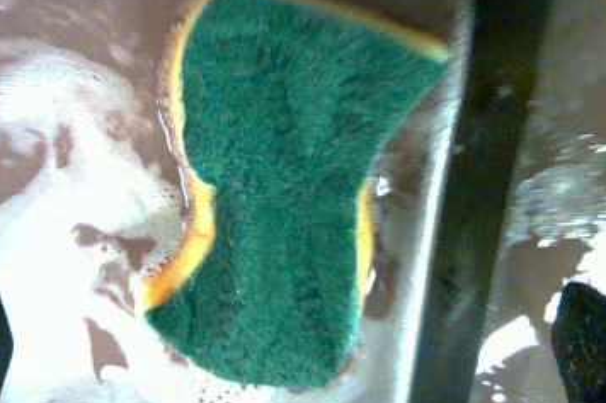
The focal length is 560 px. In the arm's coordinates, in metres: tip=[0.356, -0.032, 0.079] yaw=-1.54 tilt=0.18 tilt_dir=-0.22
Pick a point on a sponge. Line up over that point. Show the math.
Sponge: at (285, 206)
Going straight down, the gripper lands at: (274, 185)
Offset right in the image: about 0.003 m
Offset up in the image: about -0.007 m
Image right, in the arm's axes = (cos(yaw), sin(yaw)) = (cos(-1.54), sin(-1.54)) = (0.031, -1.000)
Image up, in the arm's axes = (-sin(yaw), cos(yaw)) = (1.000, 0.031)
Move = offset right * image right + offset up * image up = 0.003 * (0.031, -1.000) + (-0.007) * (1.000, 0.031) = (-0.007, -0.003) m
Goal = tip + move = (0.356, -0.032) + (-0.007, -0.003) = (0.349, -0.035) m
Length of the move = sqrt((-0.007)^2 + (-0.003)^2) = 0.008 m
Lined up already (within 0.02 m)? 0.008 < 0.02, so yes
